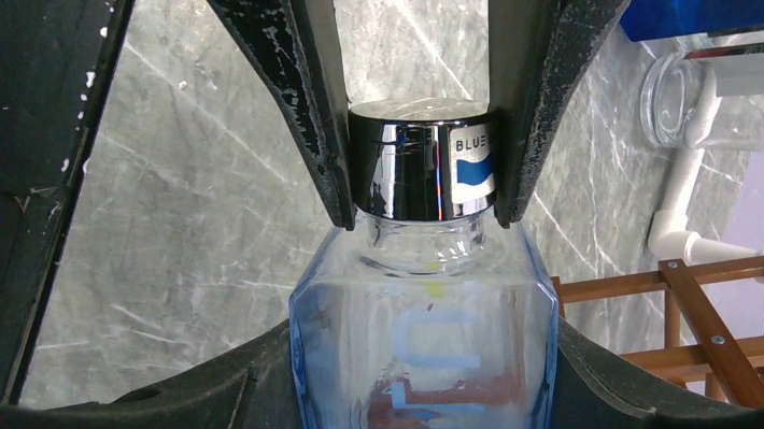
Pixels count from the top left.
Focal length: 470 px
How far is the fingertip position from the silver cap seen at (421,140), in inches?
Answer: Roughly 2.8 inches.
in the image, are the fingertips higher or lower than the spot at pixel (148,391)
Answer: Higher.
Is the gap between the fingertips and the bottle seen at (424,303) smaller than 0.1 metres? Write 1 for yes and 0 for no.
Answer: 1
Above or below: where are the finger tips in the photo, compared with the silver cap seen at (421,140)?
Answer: Below.
